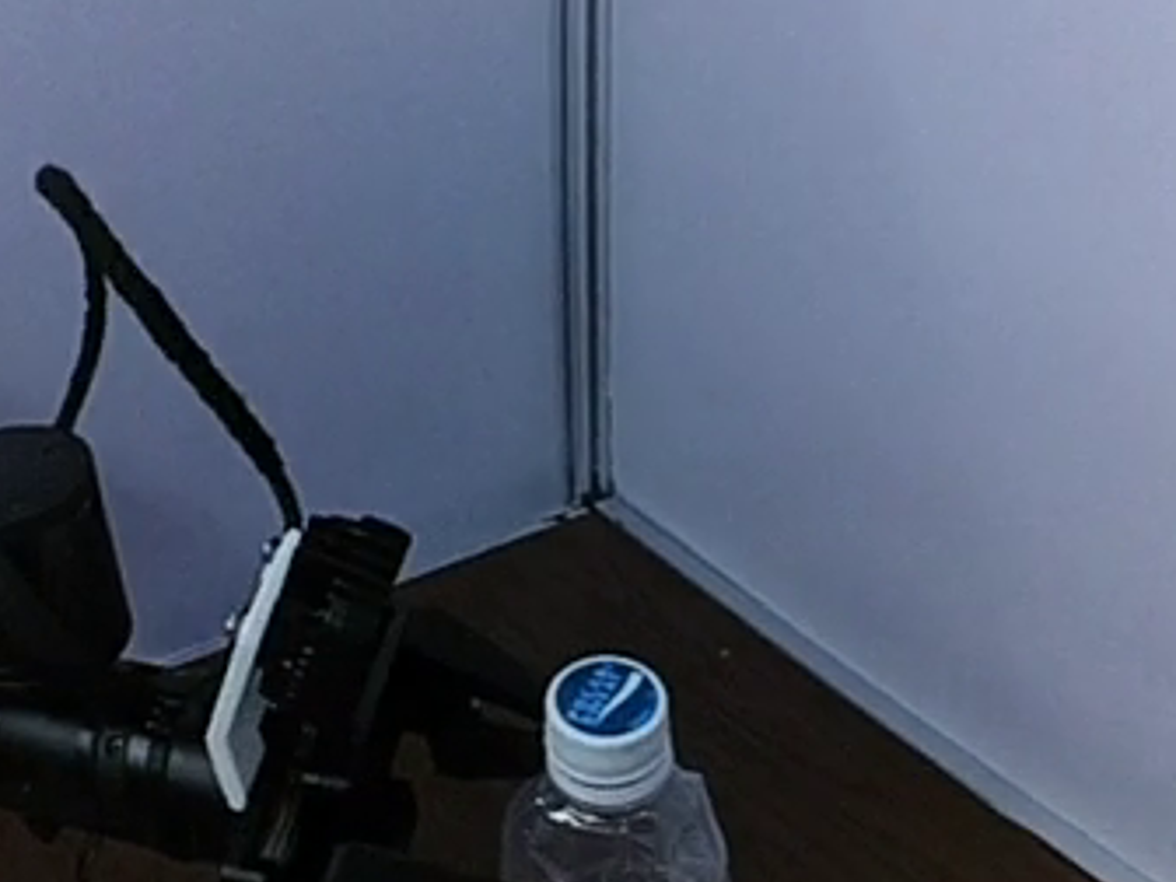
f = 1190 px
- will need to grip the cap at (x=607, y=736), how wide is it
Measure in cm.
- Maybe 2.9cm.
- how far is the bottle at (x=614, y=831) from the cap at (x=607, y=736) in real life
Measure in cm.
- 3.7cm or so.
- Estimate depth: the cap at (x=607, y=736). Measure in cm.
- It's roughly 27.1cm from the lens.
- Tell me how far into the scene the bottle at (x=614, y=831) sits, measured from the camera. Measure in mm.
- I'd say 292mm.
